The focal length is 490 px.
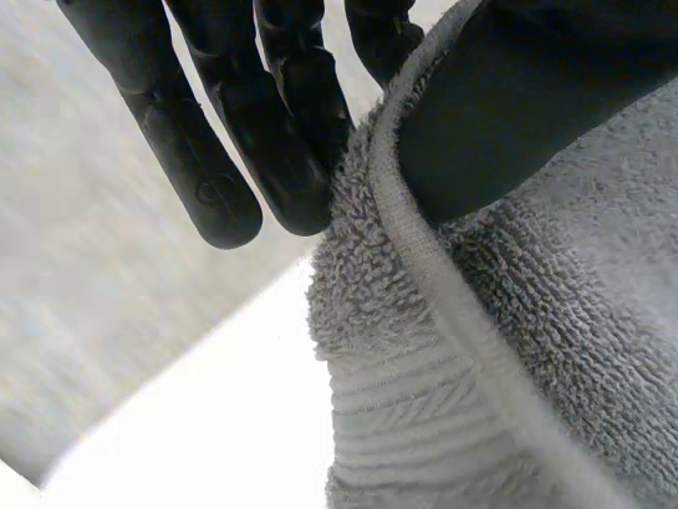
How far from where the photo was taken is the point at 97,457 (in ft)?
2.221

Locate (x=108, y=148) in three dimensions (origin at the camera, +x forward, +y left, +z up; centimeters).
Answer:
(62.0, 28.9, 13.3)

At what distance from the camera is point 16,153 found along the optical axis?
1.909 feet

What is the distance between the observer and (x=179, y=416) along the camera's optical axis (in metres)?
0.656

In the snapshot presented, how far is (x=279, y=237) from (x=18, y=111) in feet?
1.164

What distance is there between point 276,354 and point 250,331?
106 millimetres

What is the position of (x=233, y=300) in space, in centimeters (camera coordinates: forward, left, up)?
(72.0, 15.3, -6.7)

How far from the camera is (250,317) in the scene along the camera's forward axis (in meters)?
0.735

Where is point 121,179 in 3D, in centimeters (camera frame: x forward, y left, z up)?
(63.2, 27.8, 9.6)

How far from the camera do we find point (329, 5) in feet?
2.303

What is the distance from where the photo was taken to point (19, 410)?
0.631m

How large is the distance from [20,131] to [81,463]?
0.435 metres

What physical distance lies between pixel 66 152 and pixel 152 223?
13.0 cm

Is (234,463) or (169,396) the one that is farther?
(169,396)

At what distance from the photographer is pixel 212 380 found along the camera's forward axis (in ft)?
2.255

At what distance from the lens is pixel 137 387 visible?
685 mm

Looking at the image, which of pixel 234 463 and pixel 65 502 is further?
pixel 65 502

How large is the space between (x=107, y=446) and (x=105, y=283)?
22.7 centimetres

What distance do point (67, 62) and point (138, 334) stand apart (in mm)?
352

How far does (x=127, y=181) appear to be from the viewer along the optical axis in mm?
635
